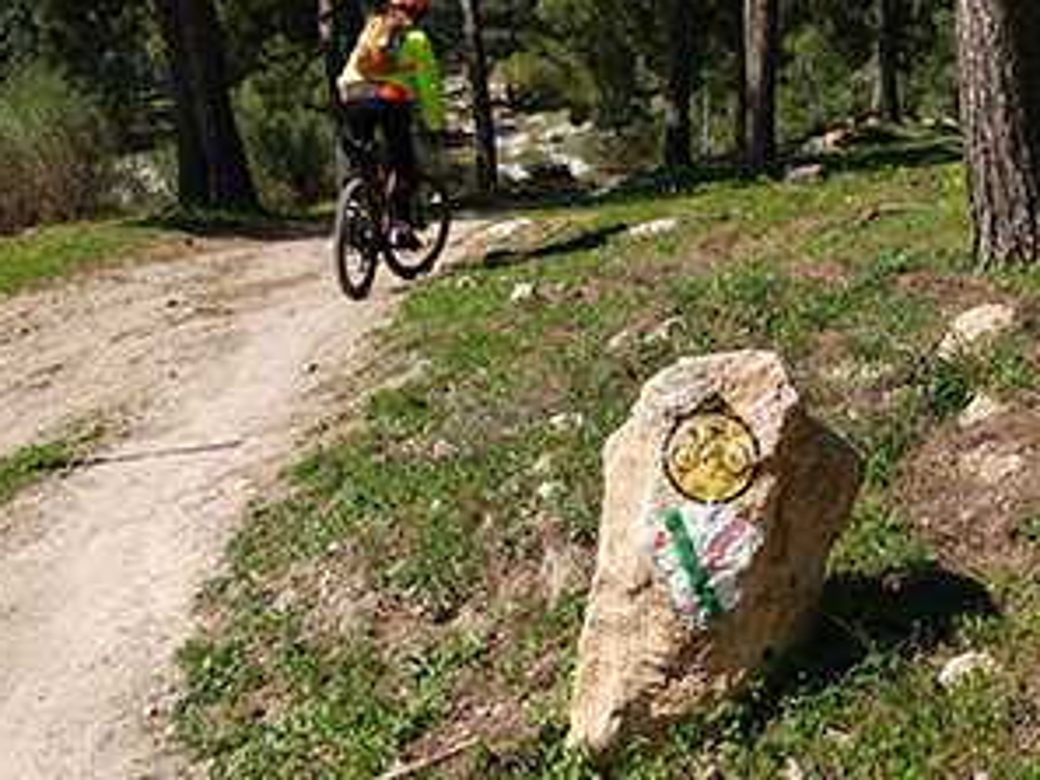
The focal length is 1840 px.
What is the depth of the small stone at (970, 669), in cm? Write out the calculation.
Opposite edges: (935, 679), (993, 658)
Real size ≈ 17.5 cm
Apparent size = sqrt((993 - 935)^2 + (679 - 658)^2) = 62 px
Depth = focal length * real size / apparent size = 1840 * 17.5 / 62 = 519.4 cm
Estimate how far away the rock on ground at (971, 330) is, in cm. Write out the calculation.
Opposite edges: (936, 351), (1015, 308)
Real size ≈ 34.9 cm
Apparent size = sqrt((1015 - 936)^2 + (351 - 308)^2) = 90 px
Depth = focal length * real size / apparent size = 1840 * 34.9 / 90 = 713.5 cm
